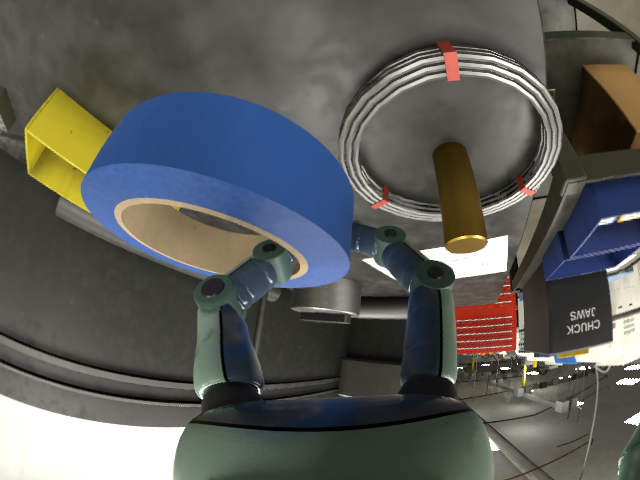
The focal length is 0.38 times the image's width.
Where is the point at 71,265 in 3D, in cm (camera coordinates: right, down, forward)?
(-53.4, 5.5, 32.5)

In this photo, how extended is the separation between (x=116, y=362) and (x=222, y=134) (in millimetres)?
626

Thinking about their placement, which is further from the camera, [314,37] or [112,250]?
[112,250]

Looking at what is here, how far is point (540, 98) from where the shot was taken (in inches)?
3.69

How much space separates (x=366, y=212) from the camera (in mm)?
308

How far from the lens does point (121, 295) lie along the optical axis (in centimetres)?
41.8

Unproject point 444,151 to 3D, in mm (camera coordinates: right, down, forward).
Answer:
(103, -73, 175)

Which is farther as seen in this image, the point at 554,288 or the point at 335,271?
the point at 554,288

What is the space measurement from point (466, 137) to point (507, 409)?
11786 millimetres

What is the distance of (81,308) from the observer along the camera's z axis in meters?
0.329

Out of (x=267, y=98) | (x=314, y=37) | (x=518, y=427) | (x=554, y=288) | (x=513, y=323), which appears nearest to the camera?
(x=314, y=37)

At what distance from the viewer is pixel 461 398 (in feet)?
27.647

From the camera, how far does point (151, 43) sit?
0.346ft

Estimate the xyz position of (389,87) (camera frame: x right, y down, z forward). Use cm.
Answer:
(4.3, -9.4, 12.6)

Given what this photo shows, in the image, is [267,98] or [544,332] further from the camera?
[544,332]

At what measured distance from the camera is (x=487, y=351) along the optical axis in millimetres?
1532

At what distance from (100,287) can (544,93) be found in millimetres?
726

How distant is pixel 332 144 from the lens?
20.5 centimetres

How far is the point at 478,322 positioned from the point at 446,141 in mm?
2078

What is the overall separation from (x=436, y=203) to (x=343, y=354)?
1.055 meters

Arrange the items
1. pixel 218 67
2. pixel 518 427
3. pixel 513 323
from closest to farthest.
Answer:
pixel 218 67
pixel 513 323
pixel 518 427

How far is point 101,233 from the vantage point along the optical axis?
351 mm

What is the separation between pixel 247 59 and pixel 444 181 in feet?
0.560
